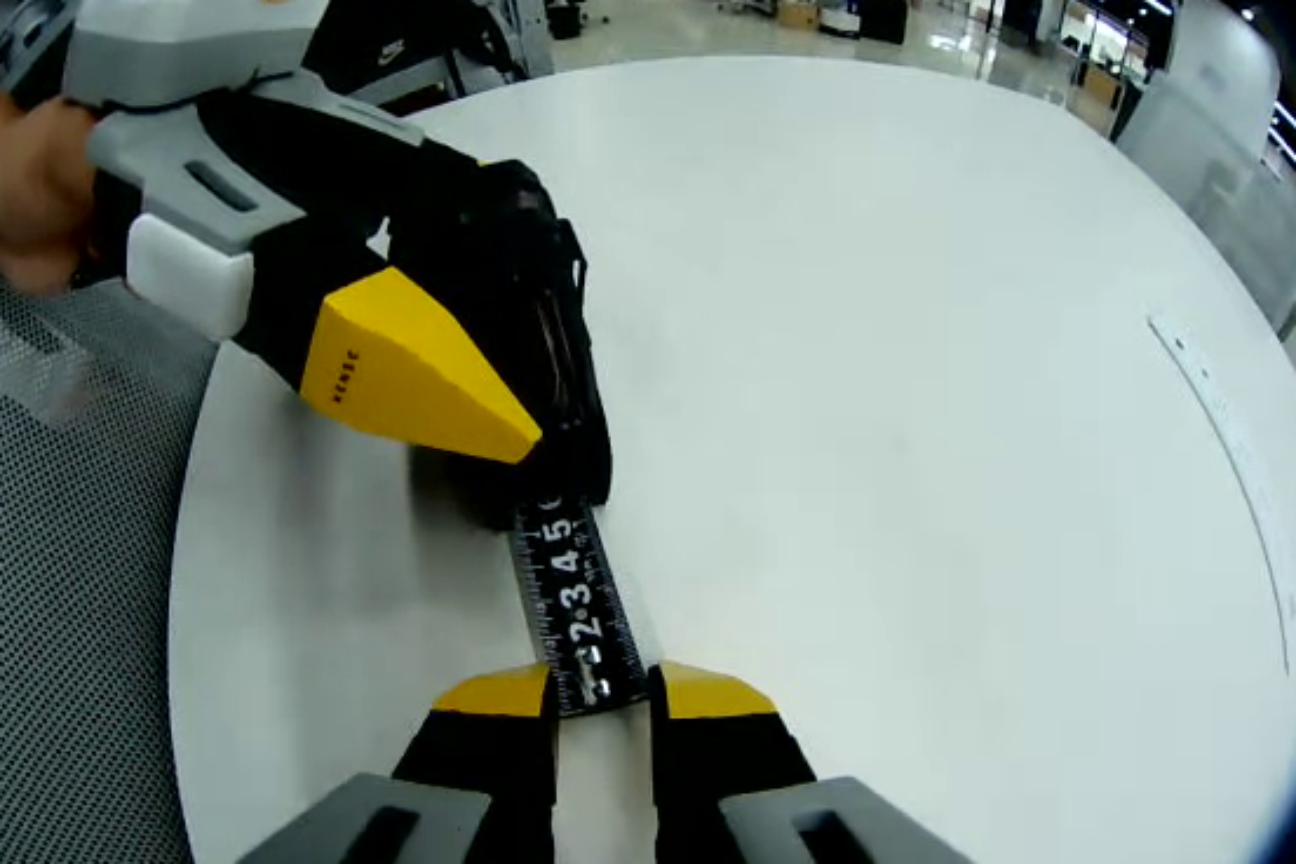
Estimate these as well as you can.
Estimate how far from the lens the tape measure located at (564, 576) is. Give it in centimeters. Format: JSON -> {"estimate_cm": 12.9}
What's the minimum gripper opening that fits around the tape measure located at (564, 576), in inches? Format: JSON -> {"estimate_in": 1.0}
